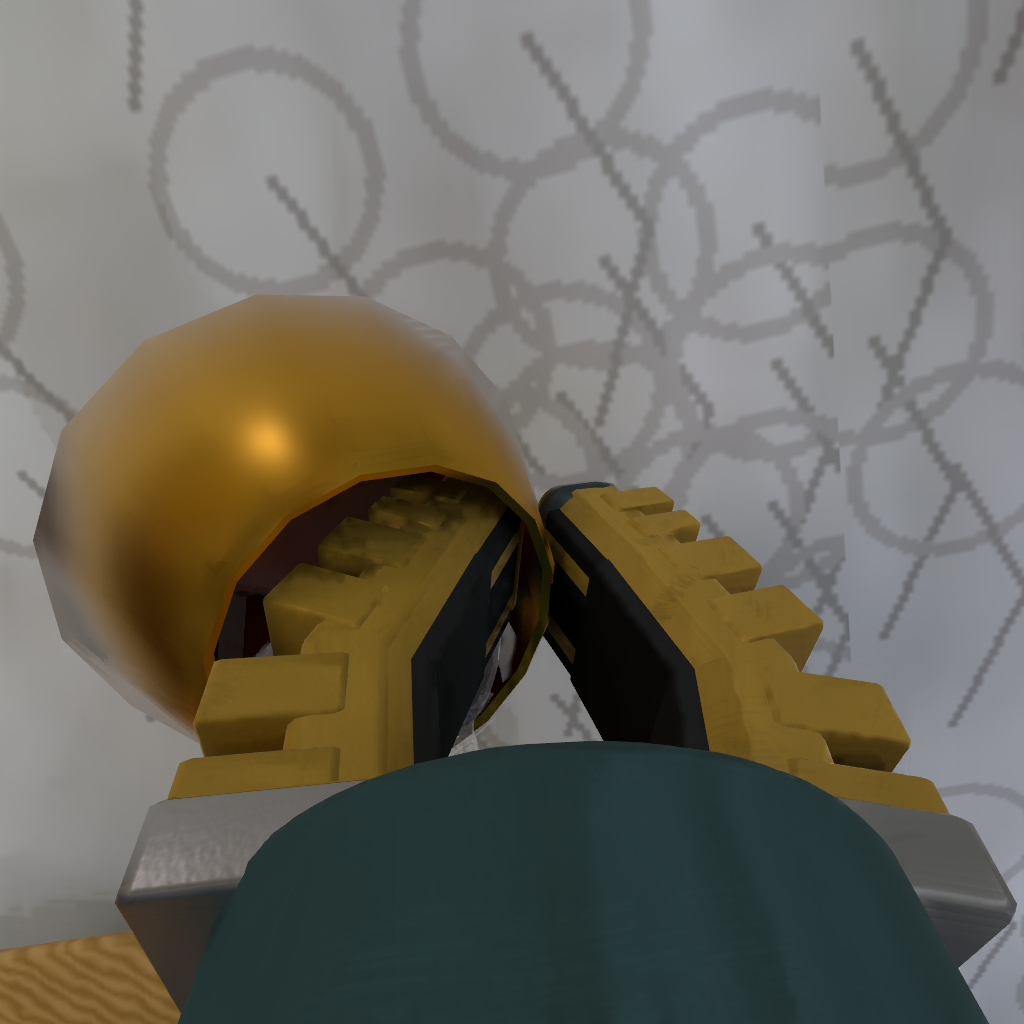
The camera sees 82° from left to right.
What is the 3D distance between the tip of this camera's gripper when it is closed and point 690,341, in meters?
0.153

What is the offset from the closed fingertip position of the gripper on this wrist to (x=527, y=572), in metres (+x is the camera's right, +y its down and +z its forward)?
(0.000, 0.001, 0.008)

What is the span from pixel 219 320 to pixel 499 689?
0.269ft

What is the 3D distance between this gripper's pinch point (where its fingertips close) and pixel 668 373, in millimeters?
148

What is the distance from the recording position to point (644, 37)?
0.652ft

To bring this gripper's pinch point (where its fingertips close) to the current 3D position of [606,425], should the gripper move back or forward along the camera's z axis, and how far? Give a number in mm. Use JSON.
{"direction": "forward", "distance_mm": 125}

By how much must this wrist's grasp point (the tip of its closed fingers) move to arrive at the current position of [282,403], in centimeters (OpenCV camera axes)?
(-3.7, -2.8, -3.1)

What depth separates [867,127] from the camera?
0.673 feet

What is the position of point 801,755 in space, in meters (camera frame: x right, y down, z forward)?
(0.033, 0.027, 0.066)

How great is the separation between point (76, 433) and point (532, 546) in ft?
0.262

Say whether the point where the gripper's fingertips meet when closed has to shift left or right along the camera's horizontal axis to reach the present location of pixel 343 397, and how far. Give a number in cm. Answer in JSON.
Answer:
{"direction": "left", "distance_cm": 2.9}

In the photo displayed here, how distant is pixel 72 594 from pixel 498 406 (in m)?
0.082

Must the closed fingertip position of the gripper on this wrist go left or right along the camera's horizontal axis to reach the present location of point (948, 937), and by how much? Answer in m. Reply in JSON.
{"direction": "right", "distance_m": 0.038}

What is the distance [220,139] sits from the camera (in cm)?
21.2

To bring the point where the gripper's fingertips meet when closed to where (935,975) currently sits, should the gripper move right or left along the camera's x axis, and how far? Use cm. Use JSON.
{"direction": "right", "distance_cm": 2.5}

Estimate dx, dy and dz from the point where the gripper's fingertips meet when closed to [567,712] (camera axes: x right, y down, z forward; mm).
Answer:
(24, 88, 173)

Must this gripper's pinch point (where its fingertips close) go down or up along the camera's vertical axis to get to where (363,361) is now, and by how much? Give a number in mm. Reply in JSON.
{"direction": "up", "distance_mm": 37}

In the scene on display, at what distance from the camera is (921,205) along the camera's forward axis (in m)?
0.213

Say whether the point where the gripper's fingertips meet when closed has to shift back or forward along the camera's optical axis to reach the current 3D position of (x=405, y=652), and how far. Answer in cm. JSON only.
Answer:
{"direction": "back", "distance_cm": 4.1}

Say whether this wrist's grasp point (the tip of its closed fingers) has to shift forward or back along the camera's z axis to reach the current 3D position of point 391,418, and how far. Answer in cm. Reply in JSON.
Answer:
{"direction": "back", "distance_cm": 2.9}
